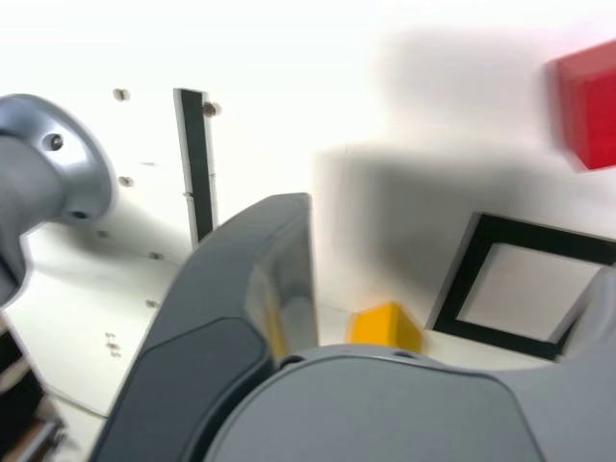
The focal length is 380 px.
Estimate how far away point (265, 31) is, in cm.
19.6
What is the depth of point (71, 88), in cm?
24.8
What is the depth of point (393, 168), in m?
0.220
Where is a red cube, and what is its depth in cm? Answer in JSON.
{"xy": [584, 72], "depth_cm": 14.2}
